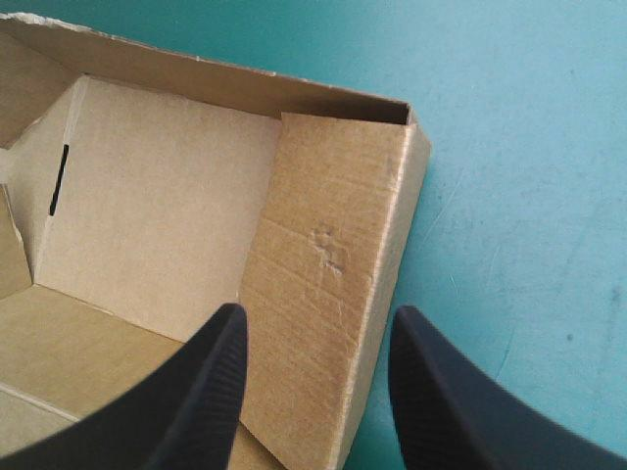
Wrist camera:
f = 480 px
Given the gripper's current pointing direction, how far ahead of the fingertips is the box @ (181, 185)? 10.0 in.
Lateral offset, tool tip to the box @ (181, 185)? Left by 4.1 in.
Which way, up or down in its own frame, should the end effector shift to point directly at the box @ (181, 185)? Down.
